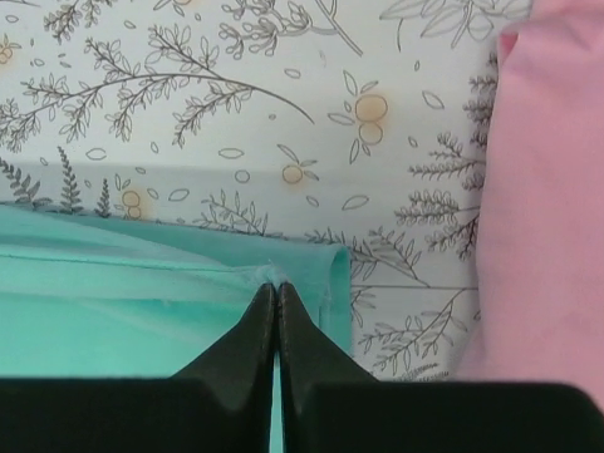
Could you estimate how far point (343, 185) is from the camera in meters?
0.209

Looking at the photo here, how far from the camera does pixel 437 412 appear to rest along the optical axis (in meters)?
0.033

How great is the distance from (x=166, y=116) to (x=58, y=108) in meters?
0.055

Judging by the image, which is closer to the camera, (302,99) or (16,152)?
(302,99)

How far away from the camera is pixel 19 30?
0.735 feet

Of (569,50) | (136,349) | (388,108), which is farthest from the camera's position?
(136,349)

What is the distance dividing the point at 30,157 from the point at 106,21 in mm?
76

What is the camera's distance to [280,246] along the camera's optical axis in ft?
0.691

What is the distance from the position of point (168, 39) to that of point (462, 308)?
170 millimetres

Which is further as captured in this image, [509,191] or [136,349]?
[136,349]

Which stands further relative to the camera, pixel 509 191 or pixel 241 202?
pixel 241 202

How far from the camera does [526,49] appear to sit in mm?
162

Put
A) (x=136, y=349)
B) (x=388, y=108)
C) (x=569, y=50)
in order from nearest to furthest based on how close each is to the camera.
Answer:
(x=569, y=50)
(x=388, y=108)
(x=136, y=349)

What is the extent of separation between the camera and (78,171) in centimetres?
23.1

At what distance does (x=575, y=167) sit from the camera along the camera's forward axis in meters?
0.174

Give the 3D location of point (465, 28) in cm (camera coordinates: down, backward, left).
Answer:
(-7.5, -19.0, -6.2)

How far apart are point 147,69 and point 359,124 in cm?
9.7

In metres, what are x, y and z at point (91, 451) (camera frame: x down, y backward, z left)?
(0.014, -0.030, 0.013)

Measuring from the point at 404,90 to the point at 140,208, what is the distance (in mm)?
129

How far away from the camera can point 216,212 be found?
0.728 ft

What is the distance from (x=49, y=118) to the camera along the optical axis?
22.9 cm

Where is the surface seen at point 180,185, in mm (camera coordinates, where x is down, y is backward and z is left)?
(-19, -223, 56)

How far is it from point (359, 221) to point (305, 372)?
13.3cm
